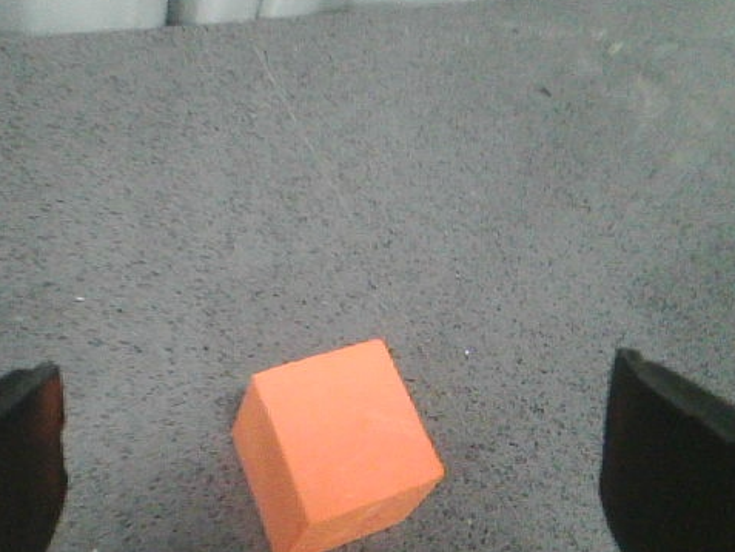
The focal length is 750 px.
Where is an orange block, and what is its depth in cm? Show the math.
Position in the image: (339, 458)
Edges: (298, 361), (367, 533)
Size in the image = √((367 - 298)² + (533 - 361)²) = 185 px
Real size ≈ 7.6 cm
Distance = focal length · real size / size in the image = 750 · 7.6 / 185 = 30.8 cm
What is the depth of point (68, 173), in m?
0.413
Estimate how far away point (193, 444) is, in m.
0.335
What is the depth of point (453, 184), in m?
0.484
